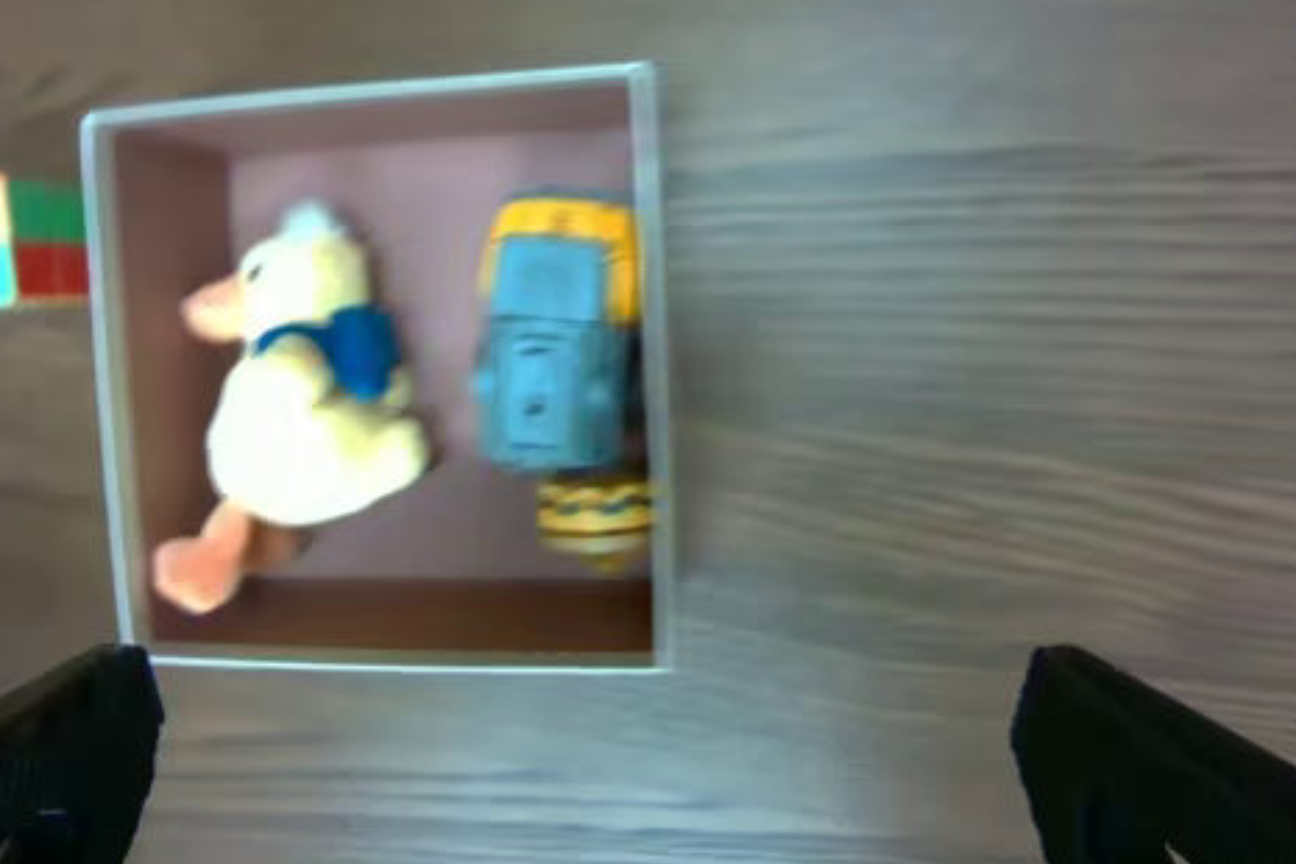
### the container near (427, 589) how wide
(Unit: m) Use a full sentence.
The true width of the container near (427, 589) is 0.197 metres.

